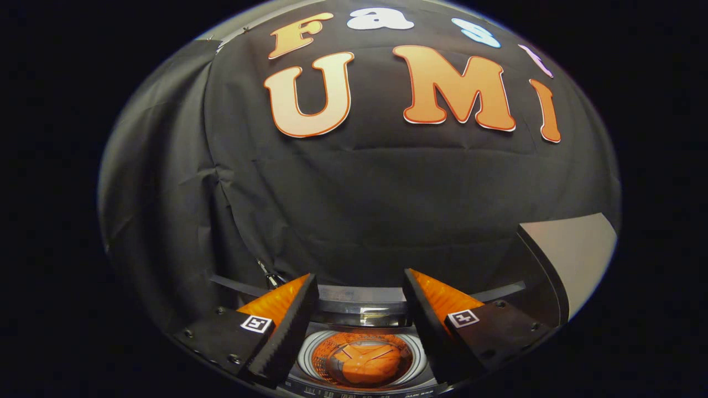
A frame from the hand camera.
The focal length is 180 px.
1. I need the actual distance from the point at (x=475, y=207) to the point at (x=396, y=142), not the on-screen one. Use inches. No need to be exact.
14 inches
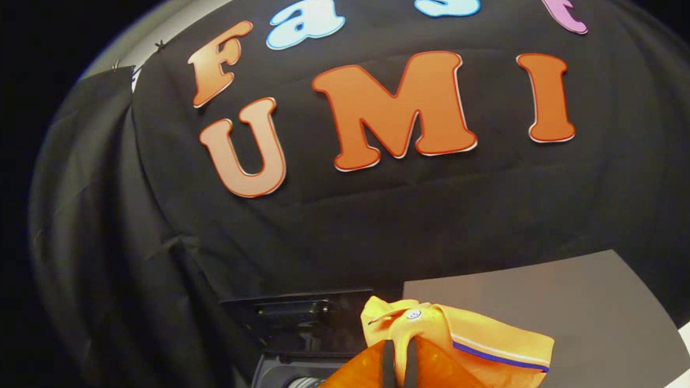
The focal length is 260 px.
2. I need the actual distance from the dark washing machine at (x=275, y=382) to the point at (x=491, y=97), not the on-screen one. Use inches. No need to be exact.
40 inches
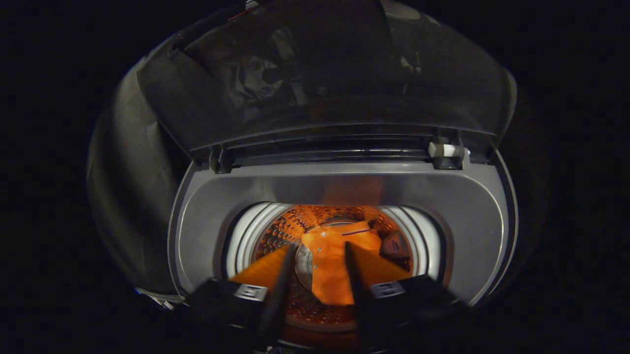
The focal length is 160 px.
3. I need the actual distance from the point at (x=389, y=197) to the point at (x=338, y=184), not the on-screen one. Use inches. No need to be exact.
2 inches
